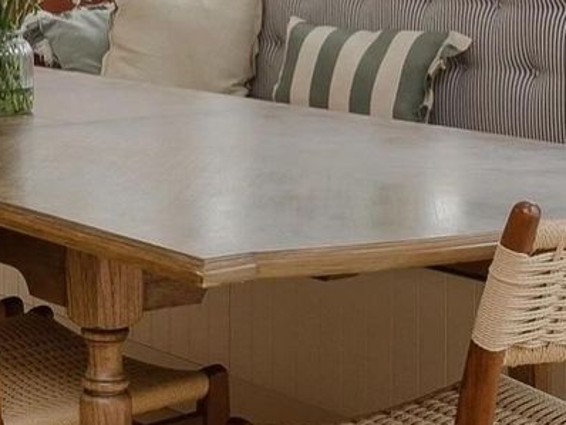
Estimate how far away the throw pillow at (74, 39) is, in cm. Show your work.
Opposite edges: (23, 34), (109, 34)
True span ~ 23.9 cm
Span in the image = 109 - 23 = 86 px
Focal length ~ 1610 px
Distance from the camera = focal length * true span / span in the image = 1610 * 23.9 / 86 = 447.4 cm
